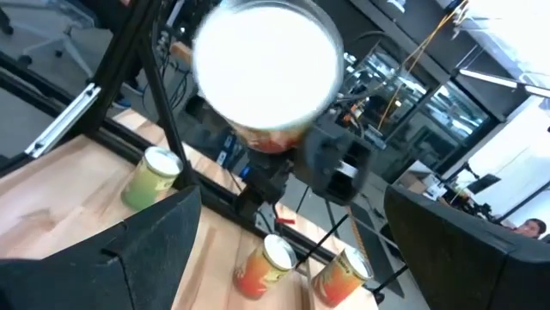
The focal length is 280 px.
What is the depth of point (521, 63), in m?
3.595
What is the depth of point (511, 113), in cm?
400.1
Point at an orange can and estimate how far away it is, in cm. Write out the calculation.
Position in the image: (346, 274)
Edges: (329, 264), (352, 291)
Span in the image = sqrt((352 - 329)^2 + (291 - 264)^2) = 35 px
True span ≈ 6.2 cm
Depth = focal length * true span / span in the image = 280 * 6.2 / 35 = 49.6 cm
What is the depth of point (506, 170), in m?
3.575
